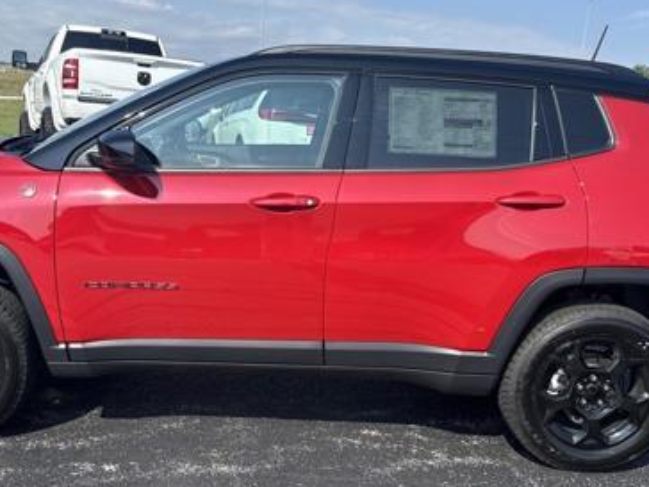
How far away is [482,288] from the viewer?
3140 millimetres

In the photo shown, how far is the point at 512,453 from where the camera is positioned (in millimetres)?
3507

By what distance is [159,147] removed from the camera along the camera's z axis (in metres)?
3.16

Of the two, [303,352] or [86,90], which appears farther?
[86,90]

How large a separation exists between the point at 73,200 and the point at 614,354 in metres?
2.47

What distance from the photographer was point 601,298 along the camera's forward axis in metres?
3.35

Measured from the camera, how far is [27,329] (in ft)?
10.6

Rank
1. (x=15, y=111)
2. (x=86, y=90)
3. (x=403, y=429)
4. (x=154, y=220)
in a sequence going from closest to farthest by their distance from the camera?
(x=154, y=220), (x=403, y=429), (x=86, y=90), (x=15, y=111)

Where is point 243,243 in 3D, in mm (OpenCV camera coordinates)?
(-346, 0, 3067)

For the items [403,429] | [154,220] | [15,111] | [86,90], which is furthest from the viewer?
[15,111]

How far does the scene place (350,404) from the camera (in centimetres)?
394

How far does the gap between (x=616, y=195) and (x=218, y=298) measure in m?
1.77

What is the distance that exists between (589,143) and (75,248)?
7.44ft

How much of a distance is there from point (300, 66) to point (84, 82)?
6845 millimetres

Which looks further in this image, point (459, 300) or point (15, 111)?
point (15, 111)

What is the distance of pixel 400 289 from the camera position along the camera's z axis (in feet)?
10.3

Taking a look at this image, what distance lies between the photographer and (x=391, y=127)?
3.19 m

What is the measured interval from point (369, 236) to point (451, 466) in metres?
1.15

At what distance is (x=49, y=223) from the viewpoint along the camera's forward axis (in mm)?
3052

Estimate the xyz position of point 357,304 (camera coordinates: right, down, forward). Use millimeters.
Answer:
(141, 262, 3143)

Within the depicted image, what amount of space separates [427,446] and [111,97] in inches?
287

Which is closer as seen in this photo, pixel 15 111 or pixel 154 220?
pixel 154 220

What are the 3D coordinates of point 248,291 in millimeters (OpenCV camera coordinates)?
(-329, 208, 3124)
